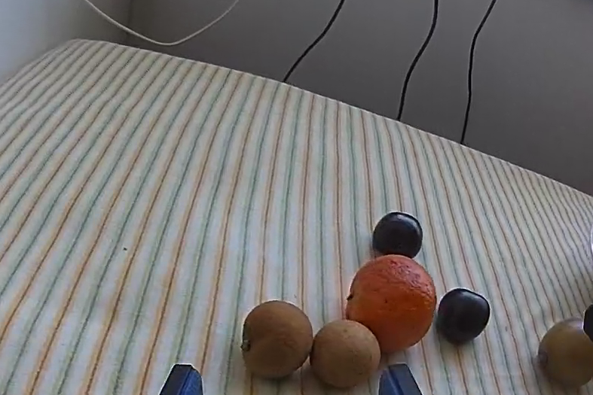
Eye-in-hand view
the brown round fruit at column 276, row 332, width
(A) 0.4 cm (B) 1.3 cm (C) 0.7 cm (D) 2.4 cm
(D)
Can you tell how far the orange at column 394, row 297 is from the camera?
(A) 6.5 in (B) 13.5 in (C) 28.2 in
(A)
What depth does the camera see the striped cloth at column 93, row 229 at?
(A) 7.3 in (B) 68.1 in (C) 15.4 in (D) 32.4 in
(A)
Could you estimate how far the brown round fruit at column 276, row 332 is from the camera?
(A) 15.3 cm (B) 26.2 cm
(A)
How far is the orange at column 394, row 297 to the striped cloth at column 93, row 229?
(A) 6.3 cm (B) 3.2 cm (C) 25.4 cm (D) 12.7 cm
(D)
